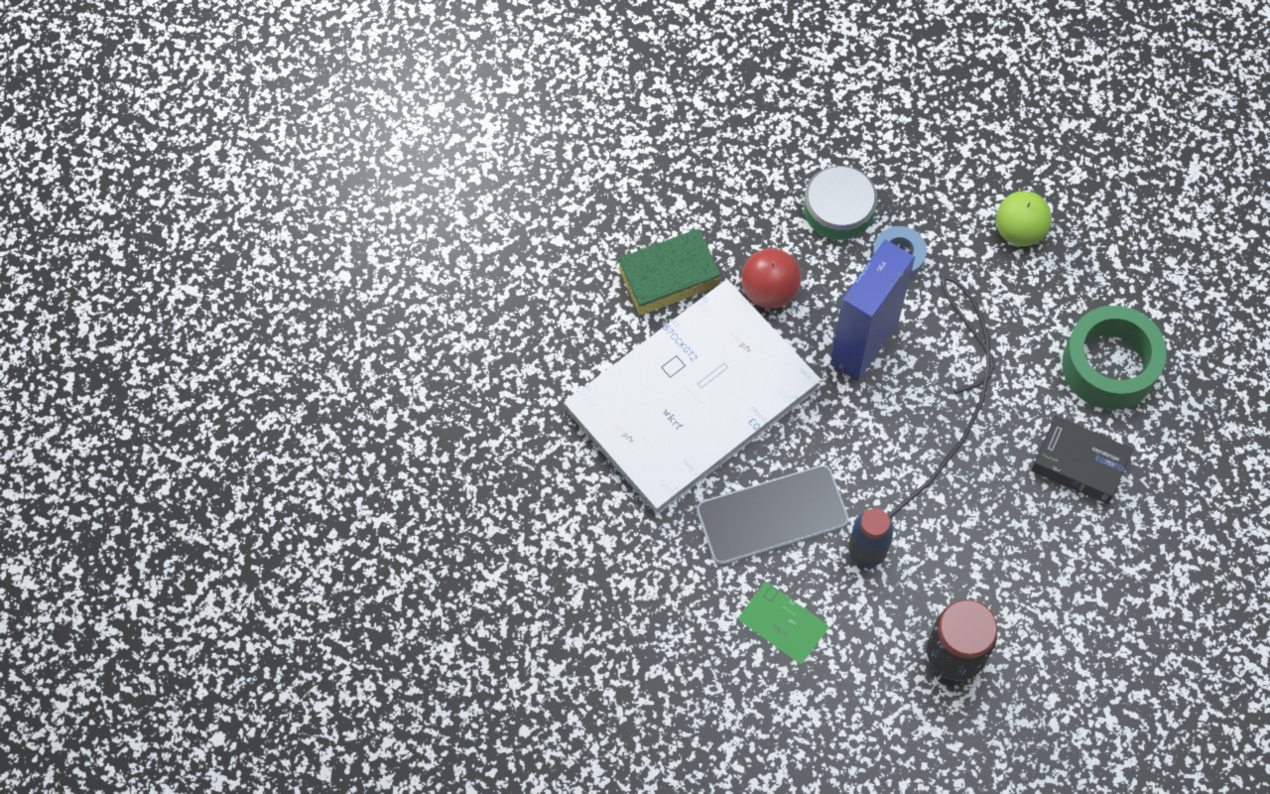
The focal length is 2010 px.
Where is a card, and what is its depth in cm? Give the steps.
Location: (783, 622)
Opposite edges: (751, 600), (815, 645)
Span in pixels = sqrt((815 - 751)**2 + (645 - 600)**2) = 78 px
True span ~ 8.5 cm
Distance = focal length * true span / span in pixels = 2010 * 8.5 / 78 = 219.0 cm
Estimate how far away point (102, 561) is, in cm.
223.0
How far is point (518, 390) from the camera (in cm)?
230.1
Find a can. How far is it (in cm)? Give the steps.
Location: (839, 202)
Opposite edges: (840, 166), (840, 239)
Span in pixels = 239 - 166 = 73 px
True span ~ 9.0 cm
Distance = focal length * true span / span in pixels = 2010 * 9.0 / 73 = 247.8 cm
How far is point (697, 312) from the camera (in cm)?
231.0
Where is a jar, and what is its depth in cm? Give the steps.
Location: (961, 640)
Opposite edges: (935, 626), (990, 653)
Span in pixels = sqrt((990 - 935)**2 + (653 - 626)**2) = 61 px
True span ~ 6.3 cm
Distance = focal length * true span / span in pixels = 2010 * 6.3 / 61 = 207.6 cm
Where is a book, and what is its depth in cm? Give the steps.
Location: (692, 396)
Opposite edges: (608, 460), (774, 330)
Span in pixels = sqrt((774 - 608)**2 + (460 - 330)**2) = 211 px
True span ~ 24.6 cm
Distance = focal length * true span / span in pixels = 2010 * 24.6 / 211 = 234.3 cm
